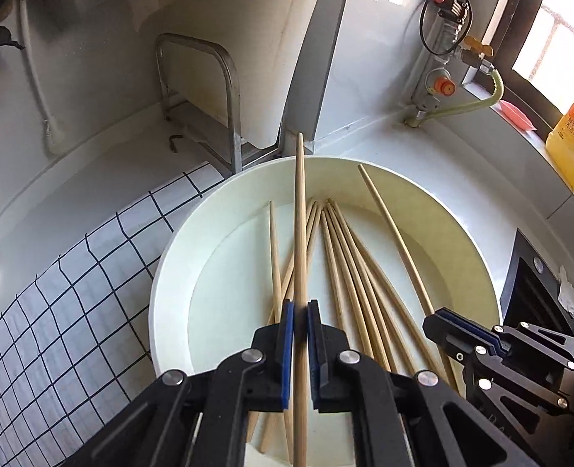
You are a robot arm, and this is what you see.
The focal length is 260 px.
[request] Please verify whether the lens is less than 3 cm from the spot at pixel column 203, row 390. (Y/N)
[reply] N
[request] farther from camera: the spot at pixel column 226, row 234 or the spot at pixel column 250, row 311?
[reply] The spot at pixel column 226, row 234
[request] Tell me the distance from the viewpoint to the spot at pixel column 285, row 64.
[reply] 18.2 cm
[request] The spot at pixel column 458, row 196 and the spot at pixel column 245, row 274: distance?
[reply] 36.8 cm
[request] What is the depth value of the spot at pixel column 289, row 283?
[reply] 21.9 cm
[request] Is the spot at pixel column 458, row 196 nearer to the camera than the spot at pixel column 245, row 274, or the other way round?
[reply] The spot at pixel column 245, row 274
